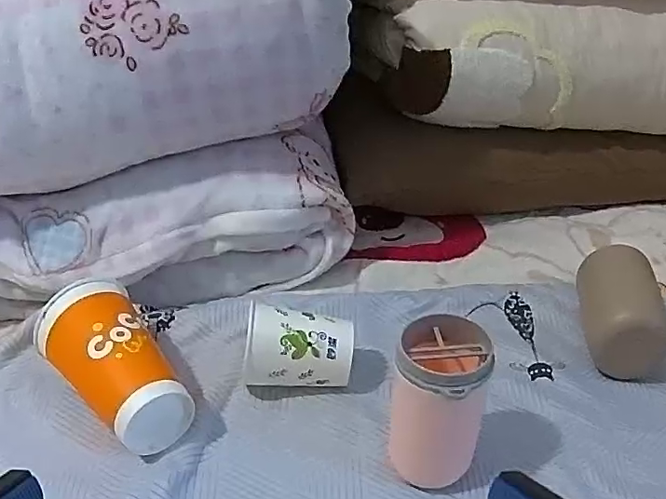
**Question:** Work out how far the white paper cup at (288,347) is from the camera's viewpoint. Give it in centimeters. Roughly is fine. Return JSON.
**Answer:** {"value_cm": 51}

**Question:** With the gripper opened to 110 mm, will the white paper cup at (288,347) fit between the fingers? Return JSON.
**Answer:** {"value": true}

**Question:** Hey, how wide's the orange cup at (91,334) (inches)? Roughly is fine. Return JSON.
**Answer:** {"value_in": 3}

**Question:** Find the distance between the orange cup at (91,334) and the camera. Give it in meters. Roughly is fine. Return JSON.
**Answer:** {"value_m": 0.51}

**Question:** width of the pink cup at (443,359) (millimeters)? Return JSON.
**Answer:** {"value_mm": 59}

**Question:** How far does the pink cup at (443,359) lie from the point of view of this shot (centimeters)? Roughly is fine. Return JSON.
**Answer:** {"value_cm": 41}

